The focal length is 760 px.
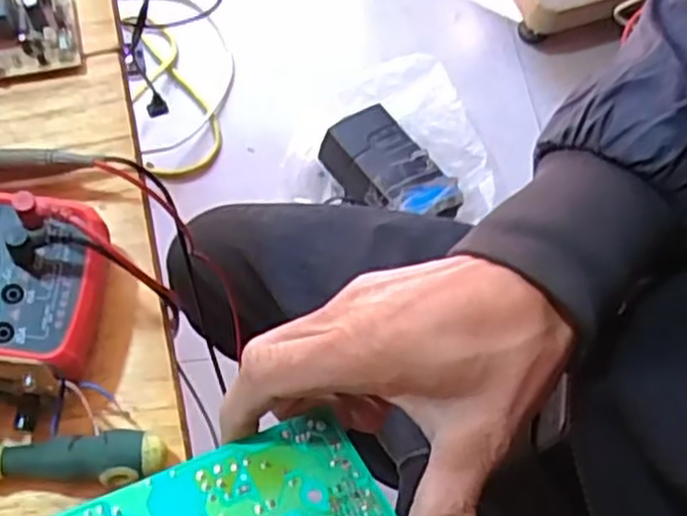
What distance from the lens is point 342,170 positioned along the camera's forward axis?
3.245 feet

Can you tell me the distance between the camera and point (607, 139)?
33.3cm

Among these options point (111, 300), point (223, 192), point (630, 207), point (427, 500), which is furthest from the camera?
point (223, 192)

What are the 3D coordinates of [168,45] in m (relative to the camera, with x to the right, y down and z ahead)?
(-0.249, -0.297, 1.079)

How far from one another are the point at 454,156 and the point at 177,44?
0.42m

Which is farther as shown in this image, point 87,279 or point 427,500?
point 87,279

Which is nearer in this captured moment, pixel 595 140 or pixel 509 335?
pixel 509 335

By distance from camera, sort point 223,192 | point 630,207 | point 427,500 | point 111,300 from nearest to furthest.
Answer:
point 427,500, point 630,207, point 111,300, point 223,192

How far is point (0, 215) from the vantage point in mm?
351

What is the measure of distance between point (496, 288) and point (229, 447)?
0.13 m

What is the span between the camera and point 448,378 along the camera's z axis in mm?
291

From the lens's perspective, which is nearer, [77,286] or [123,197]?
[77,286]

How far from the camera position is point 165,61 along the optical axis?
3.558 ft

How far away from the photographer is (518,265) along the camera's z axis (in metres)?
0.31

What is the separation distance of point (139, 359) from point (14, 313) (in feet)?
0.21

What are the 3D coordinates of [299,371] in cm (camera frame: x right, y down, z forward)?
(-1.8, 4.5, 29.1)

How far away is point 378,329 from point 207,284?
0.37m

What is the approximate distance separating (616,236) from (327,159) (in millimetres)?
718

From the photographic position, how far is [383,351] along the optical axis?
0.951 feet

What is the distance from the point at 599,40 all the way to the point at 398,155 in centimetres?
40.4

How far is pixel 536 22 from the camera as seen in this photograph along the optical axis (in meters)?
1.14

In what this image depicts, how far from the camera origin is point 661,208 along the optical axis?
1.055 ft

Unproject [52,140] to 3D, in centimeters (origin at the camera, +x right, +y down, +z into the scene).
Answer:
(-16.3, -6.4, 41.7)
